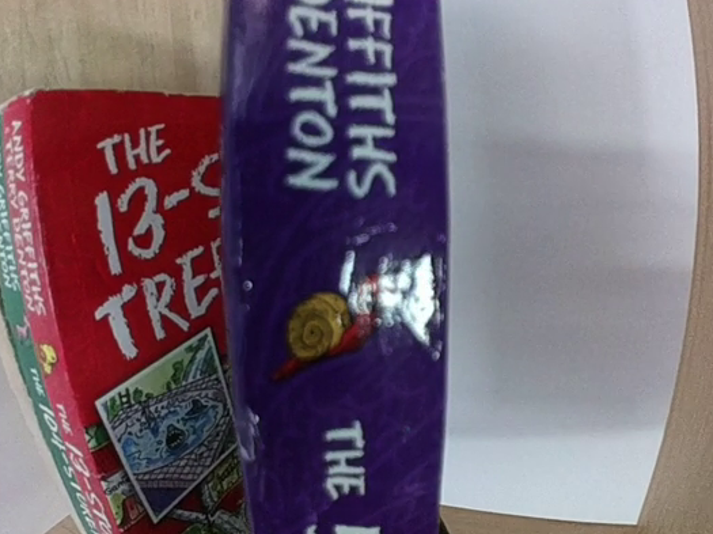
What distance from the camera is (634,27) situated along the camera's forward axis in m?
0.302

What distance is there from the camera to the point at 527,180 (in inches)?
14.69

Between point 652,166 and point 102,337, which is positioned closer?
point 102,337

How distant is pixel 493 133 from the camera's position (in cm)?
37.4

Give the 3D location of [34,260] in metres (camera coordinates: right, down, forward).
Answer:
(-0.064, -0.001, 0.078)

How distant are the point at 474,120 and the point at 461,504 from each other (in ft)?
1.346

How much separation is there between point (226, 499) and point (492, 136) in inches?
13.66

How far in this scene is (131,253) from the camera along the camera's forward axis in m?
0.094

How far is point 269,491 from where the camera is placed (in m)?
0.052

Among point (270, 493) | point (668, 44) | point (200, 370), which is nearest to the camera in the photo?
point (270, 493)

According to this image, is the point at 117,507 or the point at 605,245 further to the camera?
the point at 605,245

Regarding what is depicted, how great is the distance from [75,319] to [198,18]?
13.4cm

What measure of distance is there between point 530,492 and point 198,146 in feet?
1.605

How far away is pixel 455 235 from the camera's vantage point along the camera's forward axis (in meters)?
0.408

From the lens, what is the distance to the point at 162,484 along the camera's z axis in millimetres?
102

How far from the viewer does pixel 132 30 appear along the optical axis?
0.434 ft

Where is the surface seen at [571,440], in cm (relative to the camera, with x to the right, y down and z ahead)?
(21.4, 17.4, 41.1)

